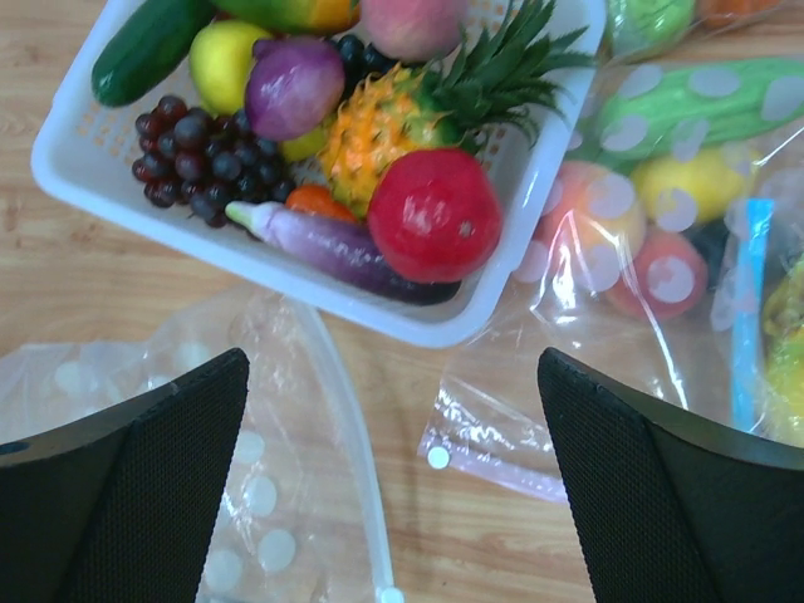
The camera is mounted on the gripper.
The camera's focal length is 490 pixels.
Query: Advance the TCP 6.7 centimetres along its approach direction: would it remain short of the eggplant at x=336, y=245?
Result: yes
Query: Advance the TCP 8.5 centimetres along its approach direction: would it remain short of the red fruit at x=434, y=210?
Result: yes
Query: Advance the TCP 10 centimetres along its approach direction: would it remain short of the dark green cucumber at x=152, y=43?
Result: yes
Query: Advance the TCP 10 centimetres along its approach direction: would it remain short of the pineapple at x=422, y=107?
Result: yes
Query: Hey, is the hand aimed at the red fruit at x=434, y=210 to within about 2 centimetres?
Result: no
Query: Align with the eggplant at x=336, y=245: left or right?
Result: Left, that's it.
